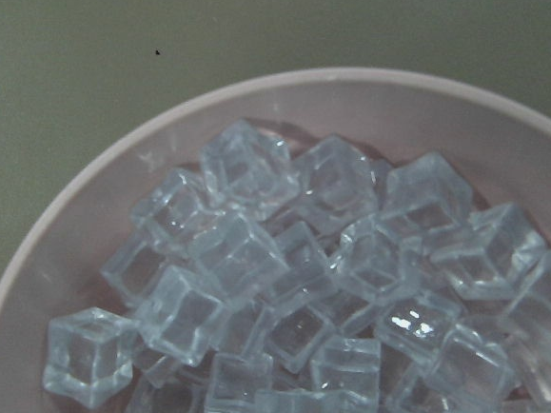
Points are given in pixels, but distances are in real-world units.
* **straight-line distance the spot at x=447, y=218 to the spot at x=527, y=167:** 3 cm
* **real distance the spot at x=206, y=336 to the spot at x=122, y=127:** 12 cm
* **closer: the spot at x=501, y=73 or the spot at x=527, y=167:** the spot at x=527, y=167
